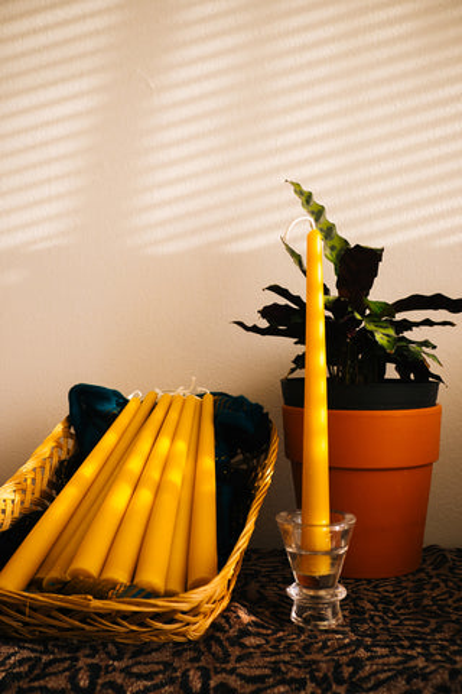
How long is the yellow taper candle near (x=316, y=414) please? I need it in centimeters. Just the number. 24.6
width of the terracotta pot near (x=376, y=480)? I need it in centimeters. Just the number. 14.3
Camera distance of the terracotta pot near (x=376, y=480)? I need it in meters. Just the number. 0.604
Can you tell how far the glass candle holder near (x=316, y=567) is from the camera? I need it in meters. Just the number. 0.496
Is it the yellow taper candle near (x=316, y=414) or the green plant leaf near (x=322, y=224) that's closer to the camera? yellow taper candle
